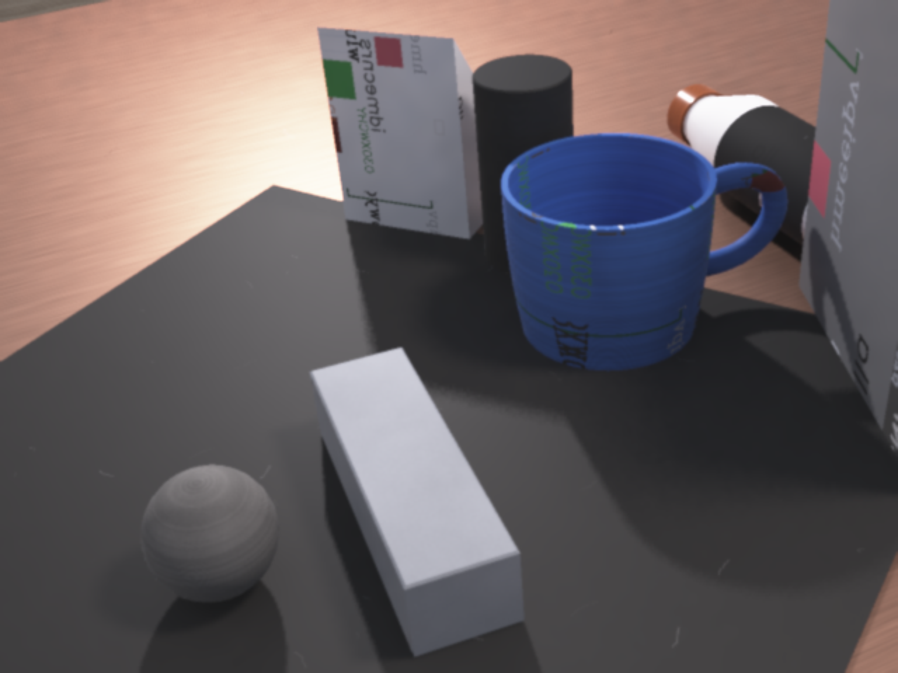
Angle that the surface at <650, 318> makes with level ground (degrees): 84
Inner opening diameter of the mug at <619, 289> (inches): 3.1
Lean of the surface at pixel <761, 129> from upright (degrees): 63
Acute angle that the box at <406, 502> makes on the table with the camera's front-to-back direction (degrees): 16
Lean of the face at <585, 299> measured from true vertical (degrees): 4
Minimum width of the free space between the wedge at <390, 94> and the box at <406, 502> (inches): 5.3
